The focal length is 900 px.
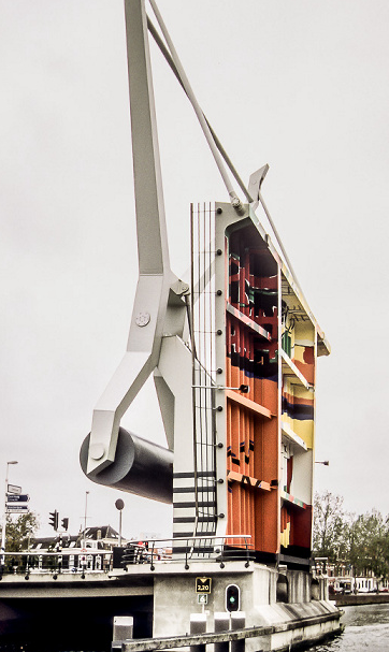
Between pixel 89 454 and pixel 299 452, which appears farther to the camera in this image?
pixel 299 452

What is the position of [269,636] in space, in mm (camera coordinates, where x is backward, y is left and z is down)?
(-24530, -2038, 8474)

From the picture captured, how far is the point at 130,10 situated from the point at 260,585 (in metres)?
19.5

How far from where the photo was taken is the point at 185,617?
24906mm

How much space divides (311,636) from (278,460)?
6.61m

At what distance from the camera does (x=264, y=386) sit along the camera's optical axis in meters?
34.0

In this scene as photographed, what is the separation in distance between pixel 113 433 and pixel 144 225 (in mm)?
7375

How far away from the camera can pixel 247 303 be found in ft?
111

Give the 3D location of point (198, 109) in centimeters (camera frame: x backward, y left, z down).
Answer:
(-3357, -14, -808)

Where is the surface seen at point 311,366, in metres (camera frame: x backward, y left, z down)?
(-44.70, -5.79, 2.03)

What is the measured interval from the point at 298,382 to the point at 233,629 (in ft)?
68.7

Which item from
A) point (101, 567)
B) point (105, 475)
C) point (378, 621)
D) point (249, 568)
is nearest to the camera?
point (249, 568)

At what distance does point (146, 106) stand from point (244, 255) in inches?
271

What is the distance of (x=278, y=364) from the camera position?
112 feet

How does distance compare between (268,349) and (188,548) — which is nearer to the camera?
(188,548)

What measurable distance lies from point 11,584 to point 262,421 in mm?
10736

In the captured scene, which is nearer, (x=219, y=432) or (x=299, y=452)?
(x=219, y=432)

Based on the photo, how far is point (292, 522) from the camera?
1673 inches

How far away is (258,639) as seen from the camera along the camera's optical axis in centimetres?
2413

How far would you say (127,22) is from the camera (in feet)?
102

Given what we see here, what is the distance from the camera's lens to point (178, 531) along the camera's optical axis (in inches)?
1115

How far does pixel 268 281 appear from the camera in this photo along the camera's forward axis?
35.5 m

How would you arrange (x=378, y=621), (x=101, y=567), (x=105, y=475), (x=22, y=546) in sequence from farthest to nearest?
1. (x=22, y=546)
2. (x=378, y=621)
3. (x=101, y=567)
4. (x=105, y=475)
